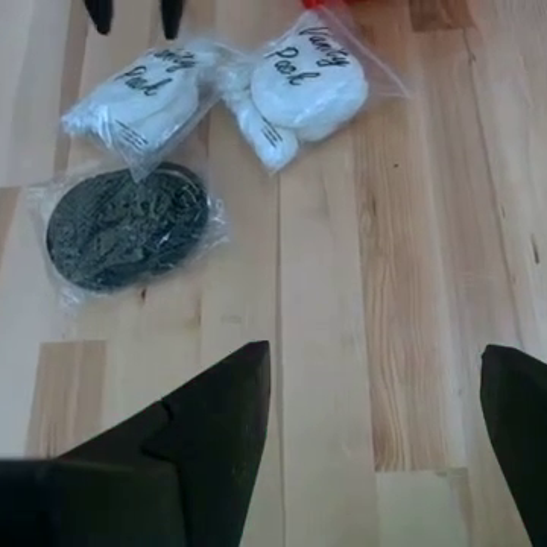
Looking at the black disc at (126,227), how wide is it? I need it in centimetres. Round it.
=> 10 centimetres.
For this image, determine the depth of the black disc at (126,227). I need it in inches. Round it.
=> 11 inches.
